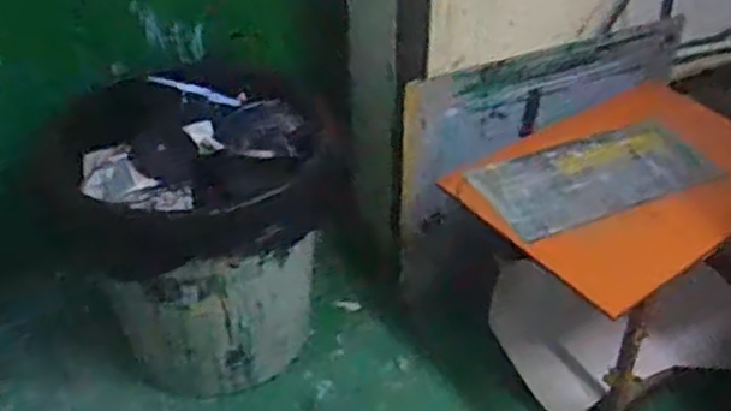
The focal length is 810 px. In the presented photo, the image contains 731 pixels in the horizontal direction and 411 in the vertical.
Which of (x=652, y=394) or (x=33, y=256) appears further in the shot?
(x=33, y=256)

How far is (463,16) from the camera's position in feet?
5.354

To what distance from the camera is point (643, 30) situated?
1.883 meters

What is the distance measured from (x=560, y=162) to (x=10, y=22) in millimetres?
1159

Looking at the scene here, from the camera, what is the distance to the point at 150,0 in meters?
1.839

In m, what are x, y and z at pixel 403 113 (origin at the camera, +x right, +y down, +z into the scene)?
(0.085, -0.197, 1.741)

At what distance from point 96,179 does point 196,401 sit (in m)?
0.526

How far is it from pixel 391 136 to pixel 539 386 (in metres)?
0.626

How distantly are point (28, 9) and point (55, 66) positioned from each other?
0.133 m

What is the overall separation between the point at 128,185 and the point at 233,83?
510mm

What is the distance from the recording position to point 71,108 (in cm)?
191.7

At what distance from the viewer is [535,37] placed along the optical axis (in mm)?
1721

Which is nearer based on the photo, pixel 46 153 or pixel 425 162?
pixel 425 162

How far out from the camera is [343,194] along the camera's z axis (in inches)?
78.03

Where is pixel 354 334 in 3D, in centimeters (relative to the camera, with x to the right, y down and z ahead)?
(-1.9, 29.1, 187.0)

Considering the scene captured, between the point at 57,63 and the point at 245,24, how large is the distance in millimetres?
401

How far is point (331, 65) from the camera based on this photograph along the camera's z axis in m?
1.891

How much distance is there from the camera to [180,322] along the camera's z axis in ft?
5.227

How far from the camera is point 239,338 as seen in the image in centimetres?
163.2

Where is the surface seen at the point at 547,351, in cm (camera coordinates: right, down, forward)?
(38.5, 30.8, 168.0)
